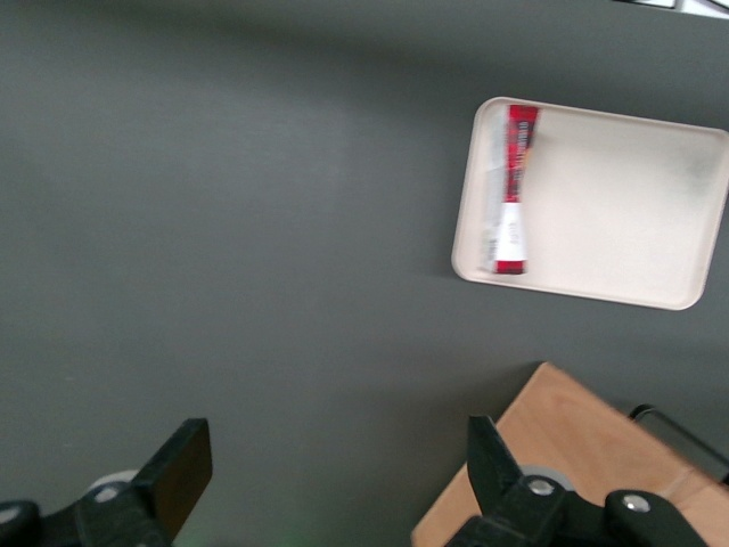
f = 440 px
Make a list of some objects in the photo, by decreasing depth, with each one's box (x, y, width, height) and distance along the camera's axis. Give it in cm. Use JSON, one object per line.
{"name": "white plastic tray", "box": [452, 97, 277, 213], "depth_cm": 64.9}
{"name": "brown wooden box", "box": [411, 364, 318, 183], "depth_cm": 56.9}
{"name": "red and white packet", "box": [485, 105, 54, 170], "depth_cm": 54.5}

